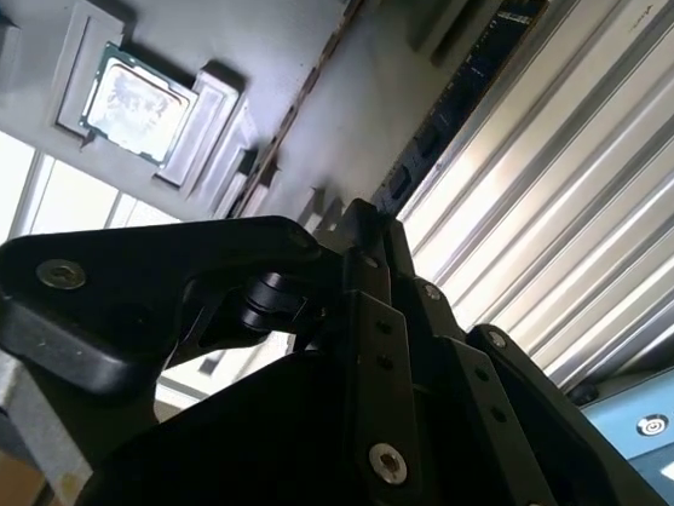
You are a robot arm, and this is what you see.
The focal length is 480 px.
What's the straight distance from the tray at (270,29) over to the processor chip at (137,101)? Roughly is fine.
I'd say 6 cm.
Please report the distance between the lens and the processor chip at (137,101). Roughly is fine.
The depth is 19 cm.
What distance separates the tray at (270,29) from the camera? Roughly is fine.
Looks like 19 cm.
